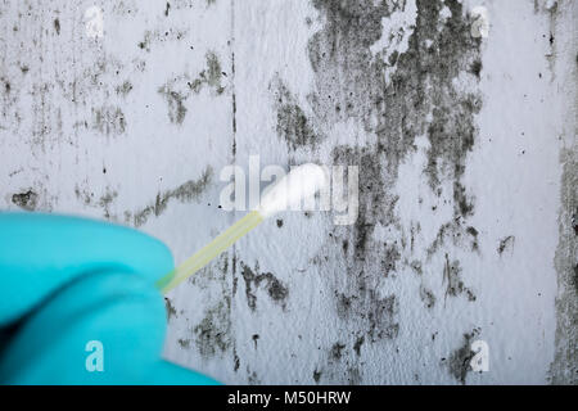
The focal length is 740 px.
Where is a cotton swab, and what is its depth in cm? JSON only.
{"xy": [267, 208], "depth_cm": 12.6}
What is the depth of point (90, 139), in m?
0.128
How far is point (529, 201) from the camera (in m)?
0.130
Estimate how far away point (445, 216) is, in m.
0.130
